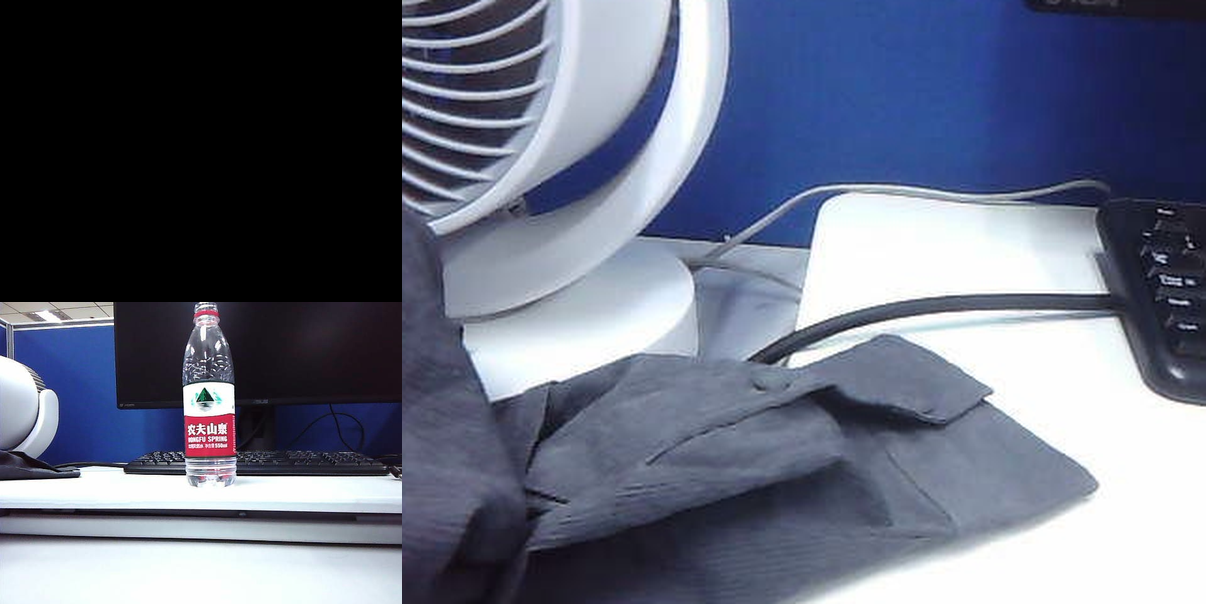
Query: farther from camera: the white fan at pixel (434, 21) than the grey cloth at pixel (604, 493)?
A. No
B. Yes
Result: B
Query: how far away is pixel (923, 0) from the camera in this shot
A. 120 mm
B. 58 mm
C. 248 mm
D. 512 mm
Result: D
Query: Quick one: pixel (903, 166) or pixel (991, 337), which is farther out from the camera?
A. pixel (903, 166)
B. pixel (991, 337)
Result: A
